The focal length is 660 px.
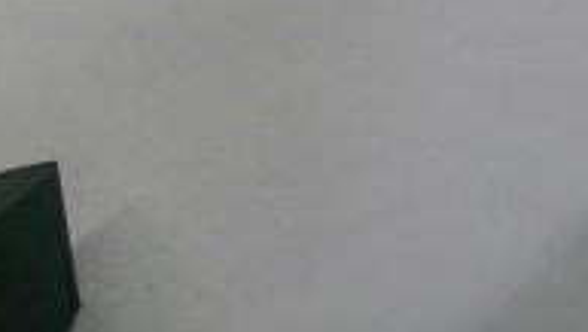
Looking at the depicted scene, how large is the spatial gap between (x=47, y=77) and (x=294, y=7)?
0.04 metres

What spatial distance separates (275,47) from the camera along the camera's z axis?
0.12m

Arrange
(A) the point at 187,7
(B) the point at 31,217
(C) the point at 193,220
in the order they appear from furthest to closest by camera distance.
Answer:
(A) the point at 187,7 → (C) the point at 193,220 → (B) the point at 31,217

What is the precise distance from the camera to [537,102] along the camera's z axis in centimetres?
11.3

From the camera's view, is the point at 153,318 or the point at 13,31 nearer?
the point at 153,318

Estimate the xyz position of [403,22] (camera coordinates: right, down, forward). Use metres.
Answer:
(0.020, -0.026, 0.122)

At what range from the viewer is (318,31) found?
0.12 metres

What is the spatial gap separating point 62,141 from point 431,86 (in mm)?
62

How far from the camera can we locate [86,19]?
0.12 m

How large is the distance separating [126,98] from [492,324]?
2.75 inches

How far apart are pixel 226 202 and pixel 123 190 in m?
0.02

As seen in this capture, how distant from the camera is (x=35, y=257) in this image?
81 millimetres

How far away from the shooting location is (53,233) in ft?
0.28

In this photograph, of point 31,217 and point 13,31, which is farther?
point 13,31

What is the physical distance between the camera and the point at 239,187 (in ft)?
0.35

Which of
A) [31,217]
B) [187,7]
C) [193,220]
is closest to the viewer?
[31,217]

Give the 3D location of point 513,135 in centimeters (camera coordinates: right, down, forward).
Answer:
(3.7, -0.5, 11.0)

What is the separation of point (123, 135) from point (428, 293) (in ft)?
0.18

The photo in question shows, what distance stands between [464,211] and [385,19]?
0.04 meters

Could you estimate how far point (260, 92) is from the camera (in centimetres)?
11.5

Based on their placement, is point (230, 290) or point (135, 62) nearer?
point (230, 290)

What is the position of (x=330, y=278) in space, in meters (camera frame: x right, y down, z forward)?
(0.006, 0.017, 0.098)

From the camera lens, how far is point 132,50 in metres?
0.12
